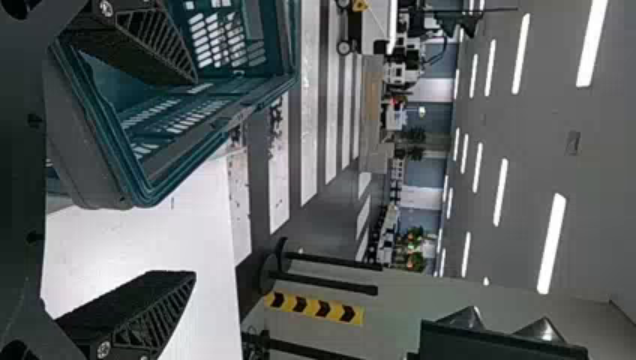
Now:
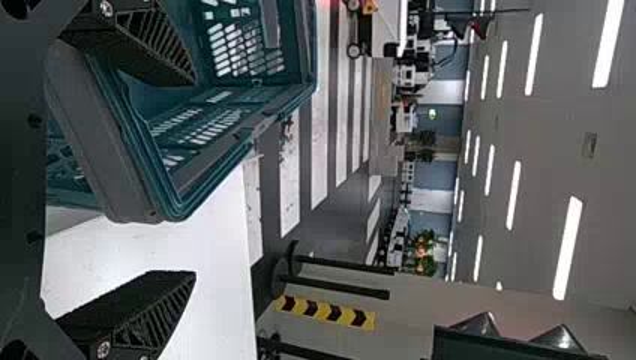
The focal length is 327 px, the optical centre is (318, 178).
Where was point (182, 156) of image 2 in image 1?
[156, 144]
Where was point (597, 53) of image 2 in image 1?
[581, 53]
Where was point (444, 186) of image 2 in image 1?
[433, 184]
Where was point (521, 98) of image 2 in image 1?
[508, 96]
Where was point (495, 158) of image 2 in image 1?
[483, 155]
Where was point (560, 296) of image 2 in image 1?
[544, 290]
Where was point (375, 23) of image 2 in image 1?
[365, 20]
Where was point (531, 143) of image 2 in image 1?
[518, 141]
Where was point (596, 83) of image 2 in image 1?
[580, 82]
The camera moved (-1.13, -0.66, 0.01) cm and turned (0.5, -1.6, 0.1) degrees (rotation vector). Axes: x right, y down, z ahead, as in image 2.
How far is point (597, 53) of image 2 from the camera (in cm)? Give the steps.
Same point in image 1: (581, 53)
Lens distortion: small
Without the rotation = (581, 53) rotated by (-0.5, 1.6, -0.1) degrees = (595, 53)
Disparity in x = 595 - 597 = -2 px, too small to triangulate
Estimated depth ~ 335.7 cm
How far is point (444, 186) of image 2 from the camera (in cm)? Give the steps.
Same point in image 1: (433, 184)
Lens distortion: small
Without the rotation = (433, 184) rotated by (-0.5, 1.6, -0.1) degrees = (443, 187)
Disparity in x = 443 - 444 = -1 px, too small to triangulate
Estimated depth ~ 1325.5 cm
